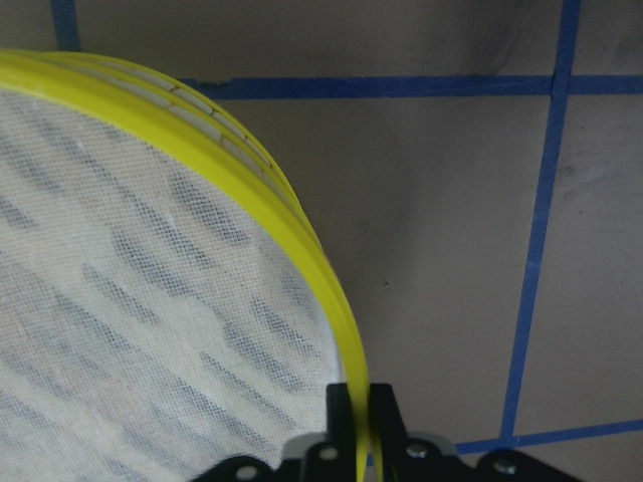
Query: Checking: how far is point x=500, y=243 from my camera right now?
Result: 0.272 m
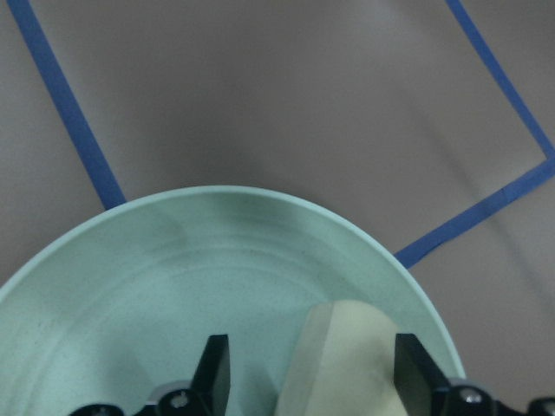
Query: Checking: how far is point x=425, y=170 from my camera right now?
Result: 0.229 m
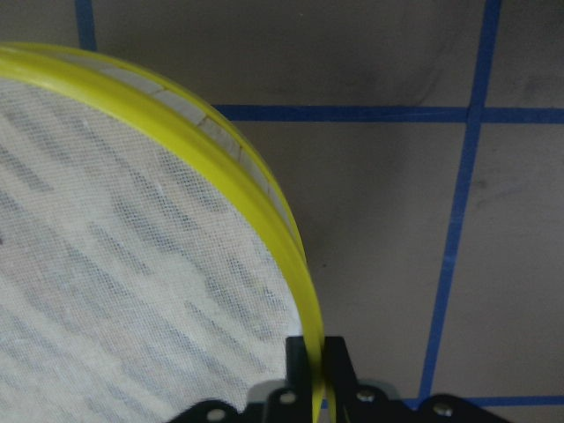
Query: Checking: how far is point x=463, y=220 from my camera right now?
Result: 0.288 m
